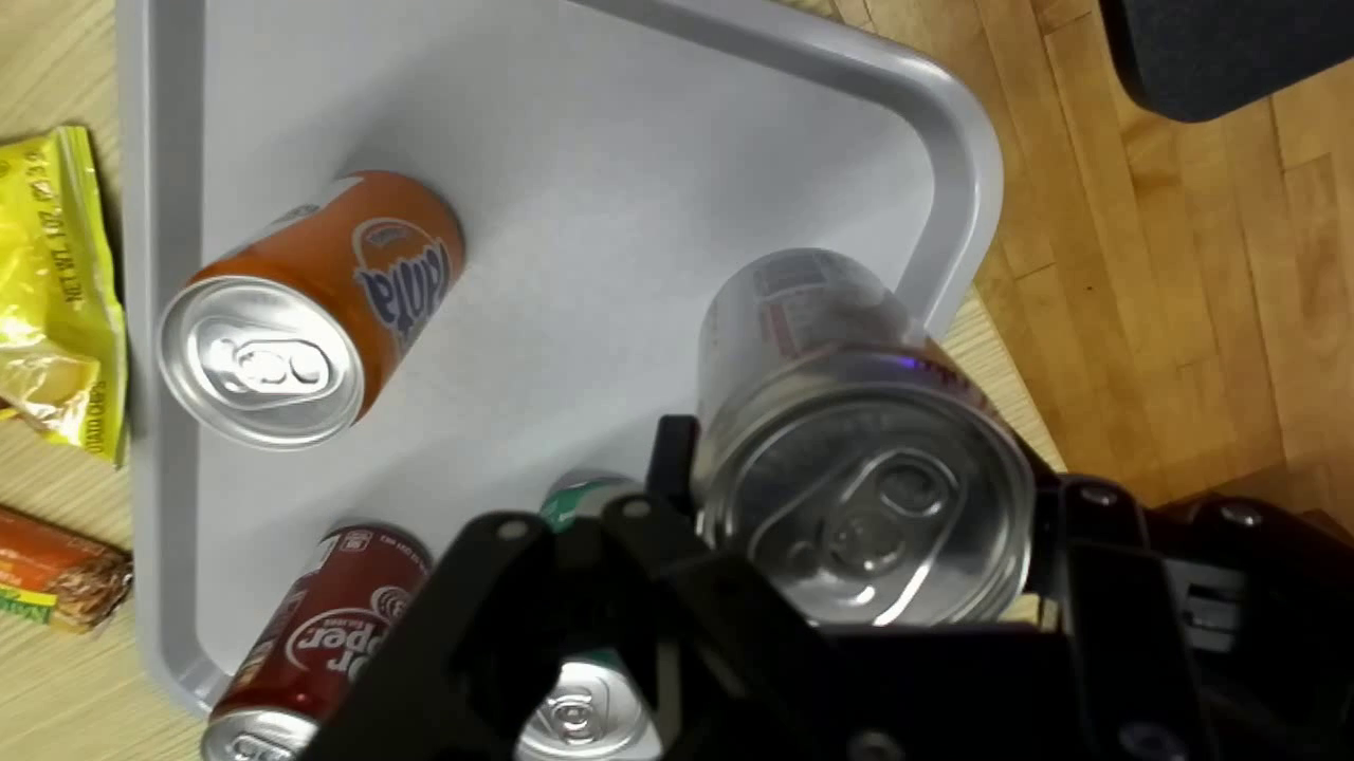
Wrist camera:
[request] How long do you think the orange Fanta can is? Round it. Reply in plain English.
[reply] Taking its longest dimension, the orange Fanta can measures about 11 centimetres.
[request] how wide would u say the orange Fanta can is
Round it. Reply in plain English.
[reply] A gripper closing on the orange Fanta can needs an opening of about 6 centimetres.
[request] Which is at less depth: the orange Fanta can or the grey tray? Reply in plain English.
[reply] Looking at the orange Fanta can and the grey tray, what sits nearer the lens is the orange Fanta can.
